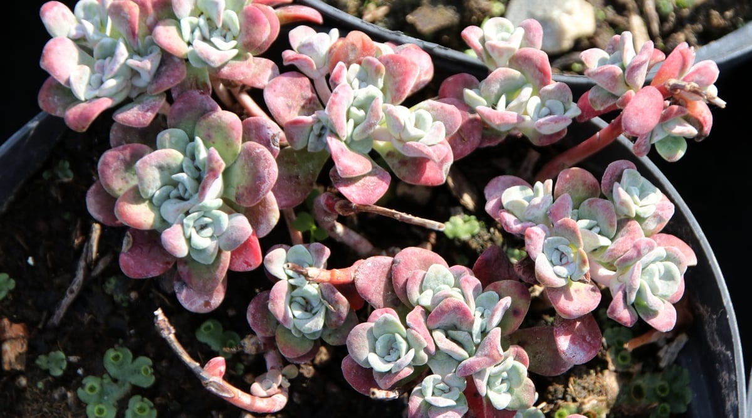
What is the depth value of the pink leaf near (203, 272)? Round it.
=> 23 cm
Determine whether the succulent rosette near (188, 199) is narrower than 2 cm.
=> nope
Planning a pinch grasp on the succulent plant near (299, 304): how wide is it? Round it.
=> 3 cm
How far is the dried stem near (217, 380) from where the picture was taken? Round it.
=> 23 cm
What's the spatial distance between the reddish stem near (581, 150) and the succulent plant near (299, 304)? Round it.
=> 8 cm
